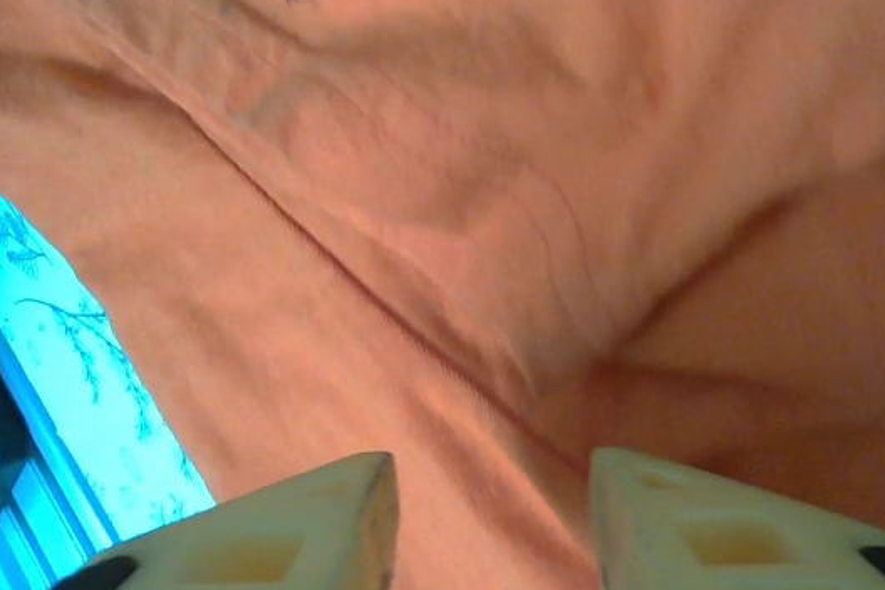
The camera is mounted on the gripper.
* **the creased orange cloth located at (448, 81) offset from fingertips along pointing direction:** 5 cm.
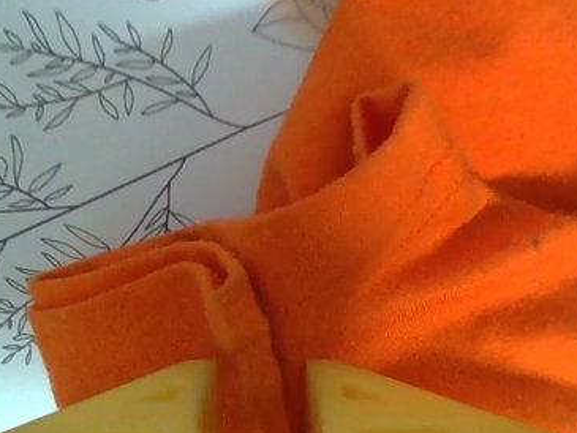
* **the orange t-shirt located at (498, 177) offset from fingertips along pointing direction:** 4 cm.
